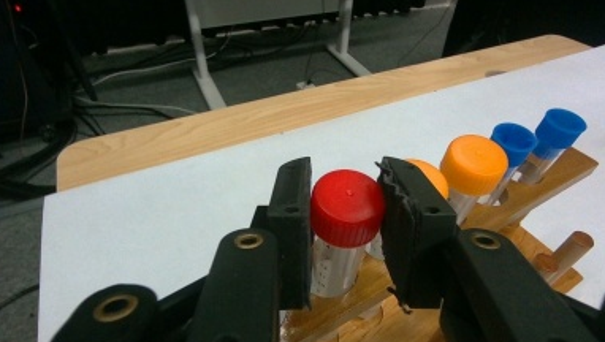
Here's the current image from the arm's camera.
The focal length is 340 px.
### Determine whether the point at (596, 238) is located at a distance greater than 0.17 meters from the camera.
yes

### Does the gap between the lens and the point at (170, 110) exceed 4 meters?
no

### How far is the point at (170, 110) to the point at (448, 76)?
Looks like 1.260 meters.

